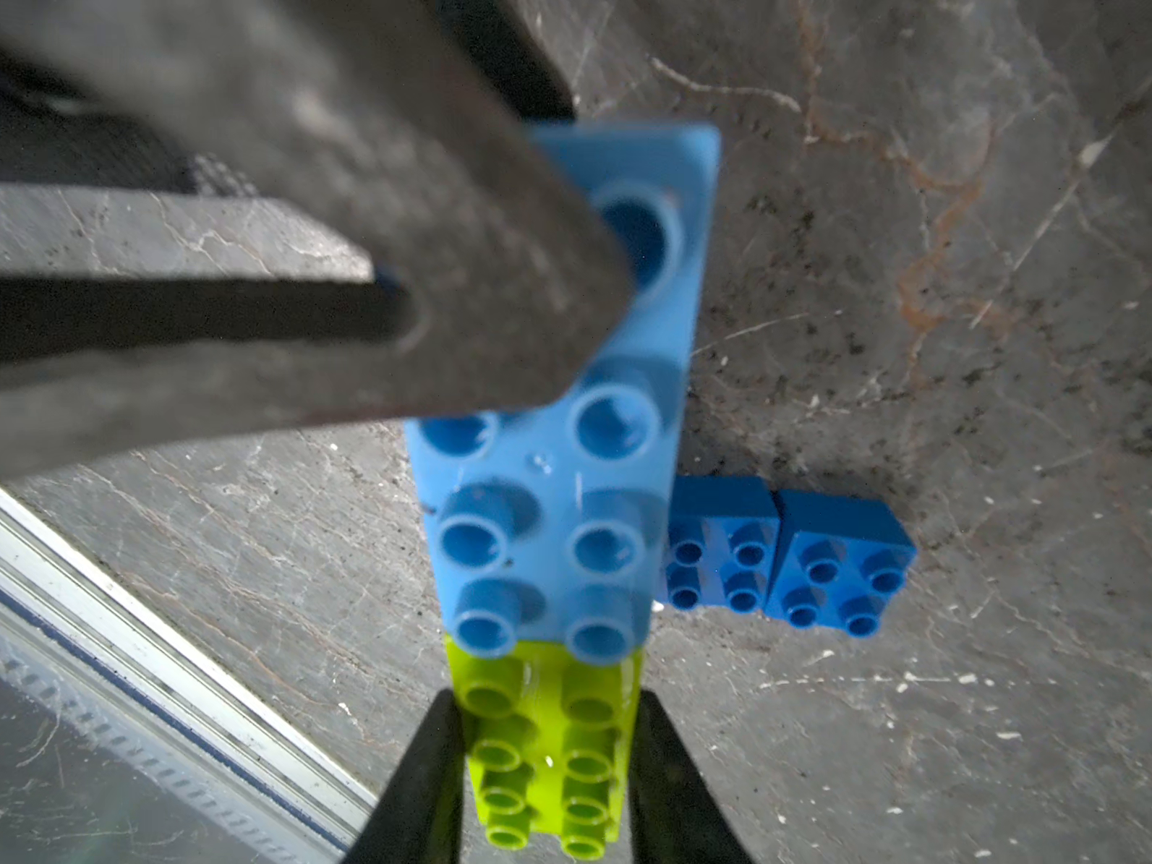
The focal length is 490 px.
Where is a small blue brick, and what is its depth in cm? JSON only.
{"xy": [847, 552], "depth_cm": 13.1}
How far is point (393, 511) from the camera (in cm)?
17.0
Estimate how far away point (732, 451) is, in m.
0.143
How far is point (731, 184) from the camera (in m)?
0.110
